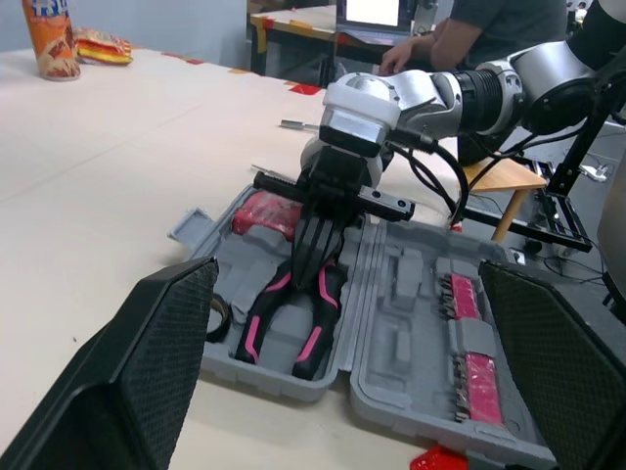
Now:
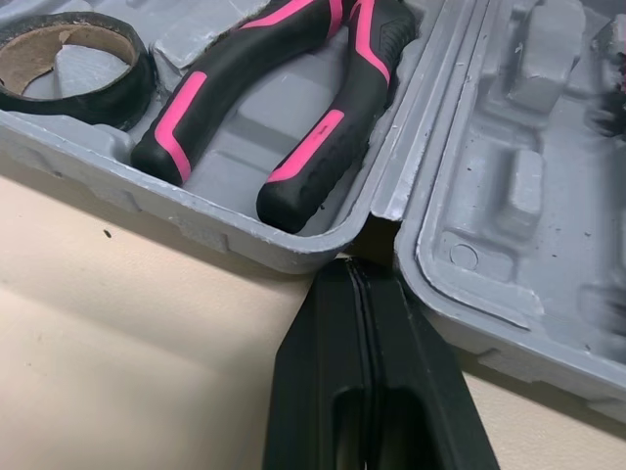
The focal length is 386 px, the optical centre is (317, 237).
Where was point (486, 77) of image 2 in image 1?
[380, 298]
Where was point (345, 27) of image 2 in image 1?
[313, 274]
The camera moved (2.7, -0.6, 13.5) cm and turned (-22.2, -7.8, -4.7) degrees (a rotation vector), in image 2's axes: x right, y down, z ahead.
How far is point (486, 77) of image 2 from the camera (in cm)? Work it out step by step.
Same point in image 1: (380, 298)
Lens distortion: small
With the camera's turn undone = (380, 298) rotated by (22.2, 7.8, 4.7) degrees = (438, 153)
Shift in y = 153 - 77 = 76 px
Pixels from centre = 153 - 237 = -84 px
Depth = (focal length · move down - pixels from centre · move ahead) / shift = (386 · (-0.6) - (-84) · 13.5) / 76 = (-231.6 - (-1134)) / 76 = 902.4 / 76 = 11.9 cm
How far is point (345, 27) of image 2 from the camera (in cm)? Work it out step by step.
Same point in image 1: (313, 274)
Lens distortion: small
With the camera's turn undone = (313, 274) rotated by (22.2, 7.8, 4.7) degrees = (371, 122)
Shift in y = 122 - 27 = 95 px
Pixels from centre = 122 - 237 = -115 px
Depth = (focal length · move down - pixels from centre · move ahead) / shift = (386 · (-0.6) - (-115) · 13.5) / 95 = (-231.6 - (-1552.5)) / 95 = 1320.9 / 95 = 13.9 cm
